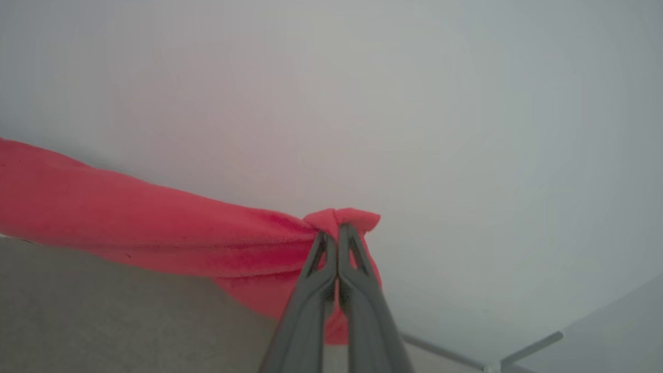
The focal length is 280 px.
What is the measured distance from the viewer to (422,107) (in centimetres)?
27.0

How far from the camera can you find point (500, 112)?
0.254 m

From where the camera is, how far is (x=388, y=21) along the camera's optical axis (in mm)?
238

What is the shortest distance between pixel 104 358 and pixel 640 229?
19.98 inches

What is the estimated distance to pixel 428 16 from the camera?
22.9 cm

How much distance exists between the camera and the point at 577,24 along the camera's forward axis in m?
0.206

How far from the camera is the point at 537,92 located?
0.238m

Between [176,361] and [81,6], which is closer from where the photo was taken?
[176,361]

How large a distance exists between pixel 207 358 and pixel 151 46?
0.322 m

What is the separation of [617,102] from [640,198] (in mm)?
112

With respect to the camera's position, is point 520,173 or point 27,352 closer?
point 27,352

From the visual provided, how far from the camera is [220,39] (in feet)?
0.931

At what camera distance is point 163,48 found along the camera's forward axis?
0.310 metres

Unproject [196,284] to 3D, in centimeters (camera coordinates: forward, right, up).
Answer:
(24.8, -12.3, -8.9)

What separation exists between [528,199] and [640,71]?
13.9 centimetres

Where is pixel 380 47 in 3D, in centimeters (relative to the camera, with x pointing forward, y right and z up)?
(25.0, 4.2, 12.0)

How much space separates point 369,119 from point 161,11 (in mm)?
231

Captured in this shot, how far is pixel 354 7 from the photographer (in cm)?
23.9

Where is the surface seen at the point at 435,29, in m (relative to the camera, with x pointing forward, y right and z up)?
(0.233, 0.084, 0.126)

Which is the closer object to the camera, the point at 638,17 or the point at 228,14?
the point at 638,17

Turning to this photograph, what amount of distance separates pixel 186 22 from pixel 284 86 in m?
0.110
